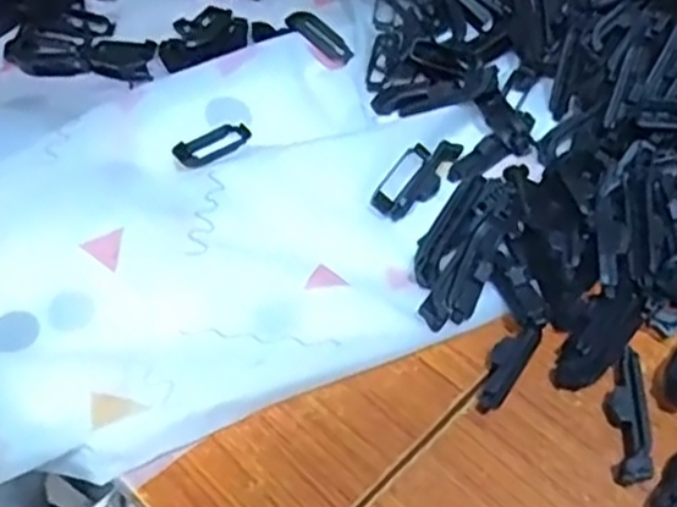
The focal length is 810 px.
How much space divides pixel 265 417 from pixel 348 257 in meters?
0.11

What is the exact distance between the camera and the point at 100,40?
0.63 m

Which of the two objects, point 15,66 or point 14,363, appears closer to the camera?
point 14,363

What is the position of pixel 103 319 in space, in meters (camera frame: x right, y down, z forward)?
(-0.133, 0.037, 0.457)

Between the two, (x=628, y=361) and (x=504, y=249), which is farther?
(x=504, y=249)

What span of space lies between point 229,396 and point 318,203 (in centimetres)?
13.8

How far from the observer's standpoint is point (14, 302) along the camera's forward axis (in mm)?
469

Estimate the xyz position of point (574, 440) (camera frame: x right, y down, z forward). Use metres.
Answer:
(0.123, 0.098, 0.421)

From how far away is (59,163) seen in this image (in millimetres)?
503

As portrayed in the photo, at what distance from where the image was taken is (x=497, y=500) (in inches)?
15.71

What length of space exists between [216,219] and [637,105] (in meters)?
0.27

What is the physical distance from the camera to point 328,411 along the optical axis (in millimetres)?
433

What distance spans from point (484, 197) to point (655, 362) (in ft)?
0.45

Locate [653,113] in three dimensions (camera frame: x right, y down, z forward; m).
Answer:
(0.195, -0.087, 0.497)

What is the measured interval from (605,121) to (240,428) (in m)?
0.30

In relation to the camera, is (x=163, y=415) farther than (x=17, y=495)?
No

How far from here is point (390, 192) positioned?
0.52 m

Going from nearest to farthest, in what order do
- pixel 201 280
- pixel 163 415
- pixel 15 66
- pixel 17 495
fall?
pixel 163 415 → pixel 201 280 → pixel 17 495 → pixel 15 66

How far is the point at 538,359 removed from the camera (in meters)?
0.45

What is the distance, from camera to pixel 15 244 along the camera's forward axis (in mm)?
482

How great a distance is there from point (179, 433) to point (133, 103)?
0.766 feet

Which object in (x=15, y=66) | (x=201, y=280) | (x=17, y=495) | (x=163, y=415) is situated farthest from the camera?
(x=15, y=66)

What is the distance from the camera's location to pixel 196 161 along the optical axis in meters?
0.52
